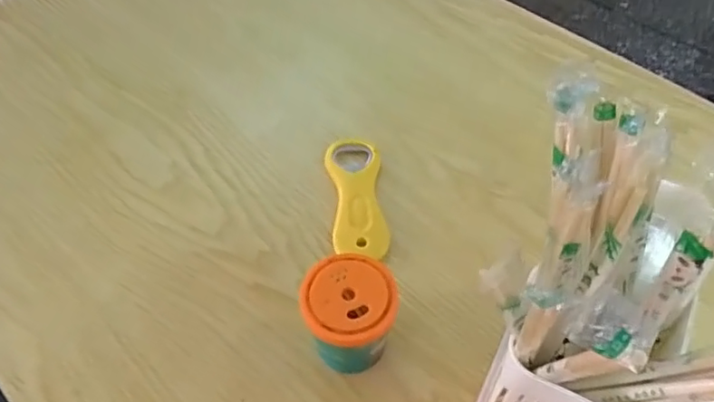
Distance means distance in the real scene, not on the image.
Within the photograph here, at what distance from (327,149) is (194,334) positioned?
0.191m

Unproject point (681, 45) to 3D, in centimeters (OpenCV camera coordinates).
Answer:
(91.4, -43.7, 166.3)

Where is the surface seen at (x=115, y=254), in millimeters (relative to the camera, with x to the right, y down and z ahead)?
(-187, 42, 458)

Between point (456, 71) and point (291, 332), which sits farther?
point (456, 71)

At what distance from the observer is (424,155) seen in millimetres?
519

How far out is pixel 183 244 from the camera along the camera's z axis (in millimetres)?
466

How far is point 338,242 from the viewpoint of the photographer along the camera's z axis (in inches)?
18.06

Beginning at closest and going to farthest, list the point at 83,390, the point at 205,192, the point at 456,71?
1. the point at 83,390
2. the point at 205,192
3. the point at 456,71

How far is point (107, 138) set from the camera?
53.3cm

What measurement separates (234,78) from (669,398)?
1.560 feet

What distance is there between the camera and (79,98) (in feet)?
1.874

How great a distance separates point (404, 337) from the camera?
414 millimetres

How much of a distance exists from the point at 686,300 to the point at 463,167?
23.9 cm

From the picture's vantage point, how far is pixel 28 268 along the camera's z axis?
17.86 inches

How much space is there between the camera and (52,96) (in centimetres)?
56.8

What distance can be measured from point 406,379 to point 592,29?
5.188 feet

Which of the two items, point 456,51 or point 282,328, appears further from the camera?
point 456,51

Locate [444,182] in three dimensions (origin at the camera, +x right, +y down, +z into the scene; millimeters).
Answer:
(74, -16, 498)

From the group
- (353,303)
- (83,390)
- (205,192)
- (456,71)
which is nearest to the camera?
(353,303)

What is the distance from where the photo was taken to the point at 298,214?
482 millimetres

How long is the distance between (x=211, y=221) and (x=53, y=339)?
0.140 meters

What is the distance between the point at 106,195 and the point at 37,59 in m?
0.222

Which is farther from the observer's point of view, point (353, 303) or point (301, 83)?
point (301, 83)
